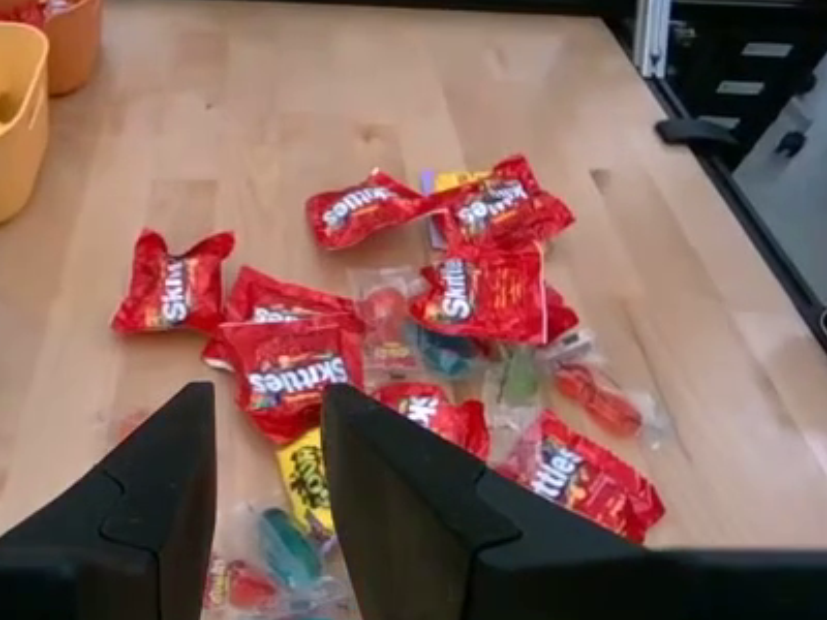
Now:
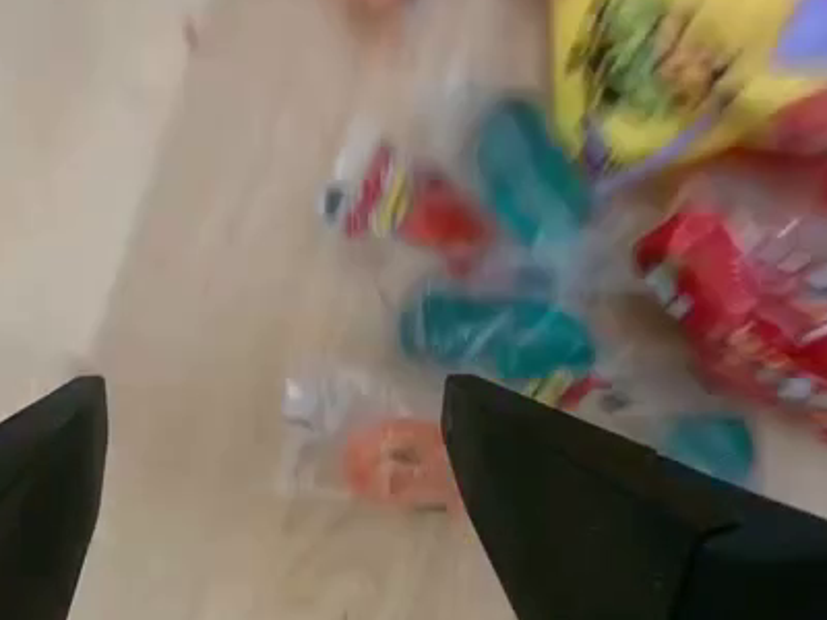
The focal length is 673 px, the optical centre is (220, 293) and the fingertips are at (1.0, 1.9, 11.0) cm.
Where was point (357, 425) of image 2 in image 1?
out of view
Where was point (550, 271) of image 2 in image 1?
[308, 601]
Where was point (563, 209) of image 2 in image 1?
[303, 565]
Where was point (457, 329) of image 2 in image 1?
out of view
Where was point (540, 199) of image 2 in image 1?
[293, 560]
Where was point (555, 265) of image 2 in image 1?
[310, 597]
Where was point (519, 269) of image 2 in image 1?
[291, 603]
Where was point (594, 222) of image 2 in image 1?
[324, 568]
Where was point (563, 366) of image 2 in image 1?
out of view
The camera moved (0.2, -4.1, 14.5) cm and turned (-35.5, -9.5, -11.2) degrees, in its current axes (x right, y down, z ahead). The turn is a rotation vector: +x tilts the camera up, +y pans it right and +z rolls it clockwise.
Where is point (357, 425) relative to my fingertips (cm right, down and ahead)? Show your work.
Same point in image 1: out of view, so can't triangulate
Estimated depth ≈ 17.1 cm
Right of the camera = (x − centre x) × depth ÷ focal length = (357 − 220) × 17.1 ÷ 673 = 3.5 cm
Down from the camera = (y − centre y) × depth ÷ focal length = (425 − 293) × 17.1 ÷ 673 = 3.4 cm
From the fingertips = (right, down, depth) − fingertips = (3.5, 3.4, 17.1) − (1.0, 1.9, 11.0) = (2.5, 1.5, 6.1) cm
Is that point where the fingertips would close? no
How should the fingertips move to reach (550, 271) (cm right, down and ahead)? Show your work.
Same point in image 1: (308, 601)
Lens distortion: small
With the camera's turn undone = (308, 601) rotated by (35.5, 9.5, 11.2) degrees = (397, 189)
Parallax in x = 397 − 550 = -153 px
Pixels from centre = 397 − 220 = 177 px
Depth = (focal length × move right − pixels from centre × move ahead) ÷ parallax = (673 × 0.2 − 177 × 14.5) ÷ (-153) = (134.6 − 2566.5) ÷ (-153) = -2431.9 ÷ (-153) = 15.9 cm
Right of the camera = (x − centre x) × depth ÷ focal length = (550 − 220) × 15.9 ÷ 673 = 7.8 cm
Down from the camera = (y − centre y) × depth ÷ focal length = (271 − 293) × 15.9 ÷ 673 = -0.5 cm
From the fingertips = (right, down, depth) − fingertips = (7.8, -0.5, 15.9) − (1.0, 1.9, 11.0) = (6.8, -2.4, 4.9) cm
Is that point where the fingertips would close? no
